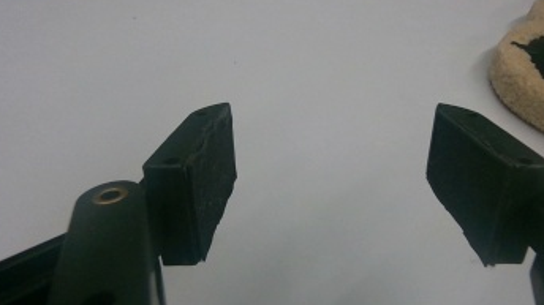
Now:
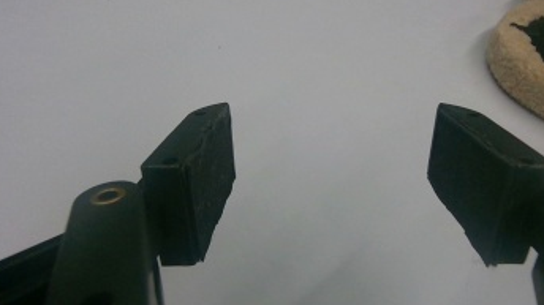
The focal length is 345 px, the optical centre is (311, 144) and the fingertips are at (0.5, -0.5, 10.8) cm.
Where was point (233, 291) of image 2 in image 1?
[234, 294]
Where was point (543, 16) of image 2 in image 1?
[543, 35]
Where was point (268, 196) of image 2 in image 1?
[271, 201]
